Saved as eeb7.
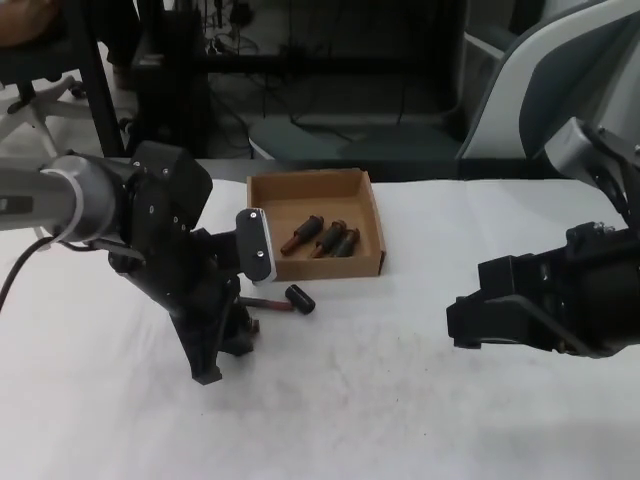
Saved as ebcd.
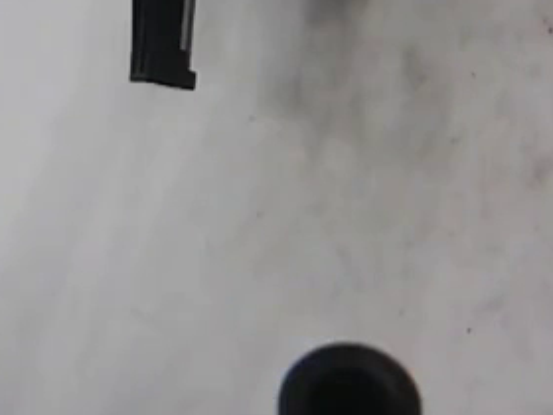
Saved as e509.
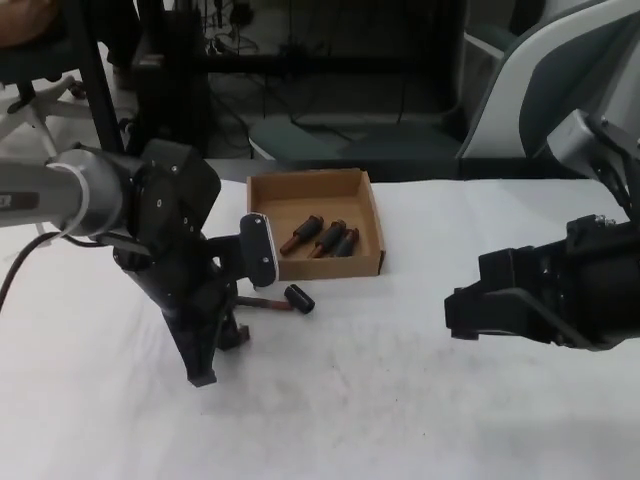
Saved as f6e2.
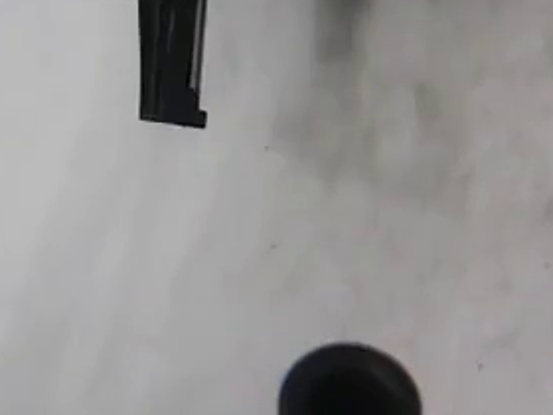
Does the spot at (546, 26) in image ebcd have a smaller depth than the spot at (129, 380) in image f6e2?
Yes
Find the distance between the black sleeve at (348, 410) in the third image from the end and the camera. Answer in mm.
104 millimeters
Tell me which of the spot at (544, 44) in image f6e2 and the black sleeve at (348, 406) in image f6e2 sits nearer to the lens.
The black sleeve at (348, 406) in image f6e2
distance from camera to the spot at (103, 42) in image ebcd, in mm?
428 millimeters
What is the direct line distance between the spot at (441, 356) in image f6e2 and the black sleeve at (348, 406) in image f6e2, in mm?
213 millimeters
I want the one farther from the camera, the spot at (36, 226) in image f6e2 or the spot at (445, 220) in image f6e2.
The spot at (36, 226) in image f6e2
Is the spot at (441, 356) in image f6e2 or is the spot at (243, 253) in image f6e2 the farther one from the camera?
The spot at (243, 253) in image f6e2
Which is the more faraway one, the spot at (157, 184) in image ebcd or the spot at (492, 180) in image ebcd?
The spot at (157, 184) in image ebcd
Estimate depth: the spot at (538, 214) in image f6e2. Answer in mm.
295 millimeters
